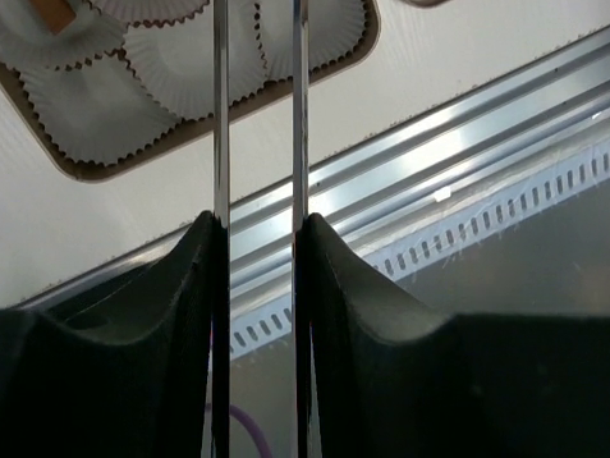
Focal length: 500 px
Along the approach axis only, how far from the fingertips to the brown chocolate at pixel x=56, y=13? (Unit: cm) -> 14.2
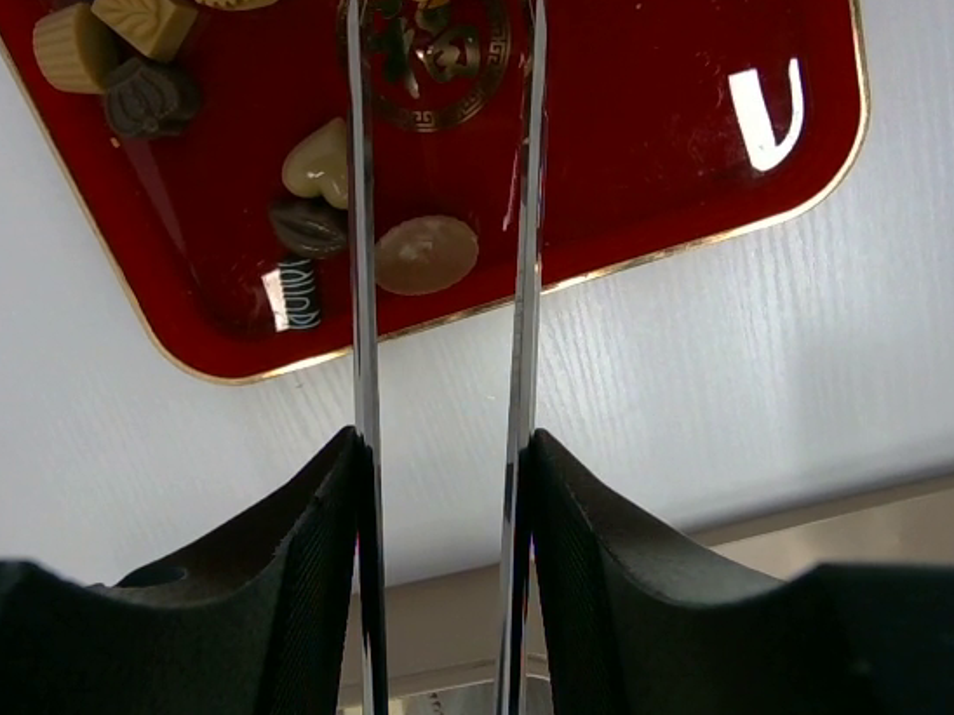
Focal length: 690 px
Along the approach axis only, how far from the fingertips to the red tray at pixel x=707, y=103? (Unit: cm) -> 12.0
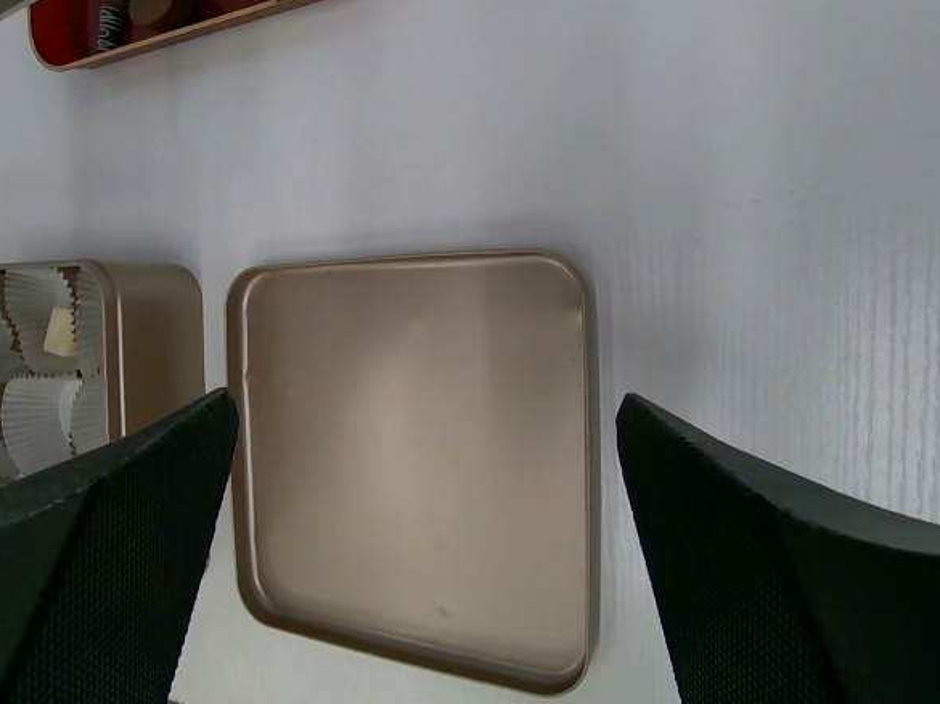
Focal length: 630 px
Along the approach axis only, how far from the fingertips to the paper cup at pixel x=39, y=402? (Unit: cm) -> 11.7
